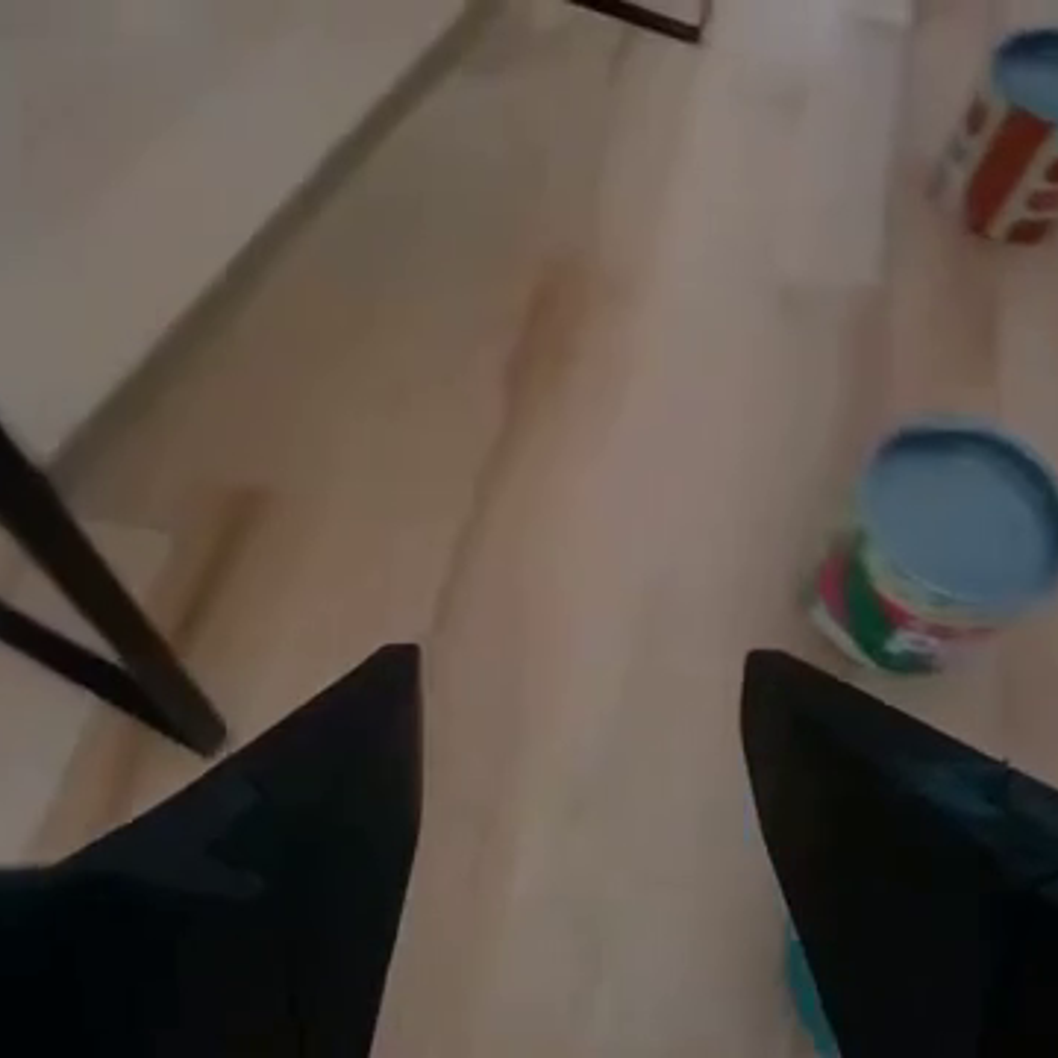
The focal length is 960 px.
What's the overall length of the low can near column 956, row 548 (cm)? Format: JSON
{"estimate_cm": 7.9}

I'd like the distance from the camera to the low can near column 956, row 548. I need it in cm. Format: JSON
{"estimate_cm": 27.6}

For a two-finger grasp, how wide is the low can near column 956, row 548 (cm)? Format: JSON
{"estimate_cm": 5.5}

